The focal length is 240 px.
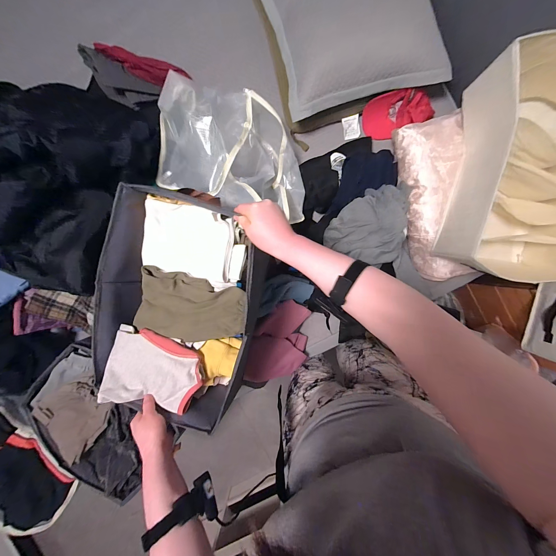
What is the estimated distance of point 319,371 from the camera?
0.759 m

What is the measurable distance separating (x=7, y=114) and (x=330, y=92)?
0.858m

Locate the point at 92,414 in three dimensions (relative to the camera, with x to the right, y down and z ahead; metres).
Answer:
(-0.587, 0.431, 0.747)

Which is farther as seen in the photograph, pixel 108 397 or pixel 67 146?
pixel 67 146

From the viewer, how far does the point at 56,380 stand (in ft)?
2.530

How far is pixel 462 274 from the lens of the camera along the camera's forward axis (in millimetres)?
758

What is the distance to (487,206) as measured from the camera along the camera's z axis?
53.6 centimetres

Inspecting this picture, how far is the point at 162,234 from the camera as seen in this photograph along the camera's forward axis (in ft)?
1.745

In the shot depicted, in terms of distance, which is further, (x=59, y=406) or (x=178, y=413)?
(x=59, y=406)

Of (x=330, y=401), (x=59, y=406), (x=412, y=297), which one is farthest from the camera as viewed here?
(x=59, y=406)

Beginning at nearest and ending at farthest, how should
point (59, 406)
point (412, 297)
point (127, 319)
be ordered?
point (412, 297) → point (127, 319) → point (59, 406)

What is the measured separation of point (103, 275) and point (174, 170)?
46.3cm

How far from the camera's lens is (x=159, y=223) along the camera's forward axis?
52.2 cm

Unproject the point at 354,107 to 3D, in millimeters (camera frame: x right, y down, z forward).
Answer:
(242, -541, 749)

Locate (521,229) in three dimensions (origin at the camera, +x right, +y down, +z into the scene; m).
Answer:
(0.657, -0.132, 0.638)

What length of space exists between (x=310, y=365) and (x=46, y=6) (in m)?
1.792

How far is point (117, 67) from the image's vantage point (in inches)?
27.38

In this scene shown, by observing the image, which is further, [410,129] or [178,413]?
[410,129]

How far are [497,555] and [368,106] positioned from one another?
3.303ft

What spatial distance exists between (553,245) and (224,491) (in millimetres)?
1914

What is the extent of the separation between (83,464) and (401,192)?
132.0cm

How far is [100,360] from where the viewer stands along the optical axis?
20.73 inches

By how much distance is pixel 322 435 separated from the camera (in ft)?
1.280
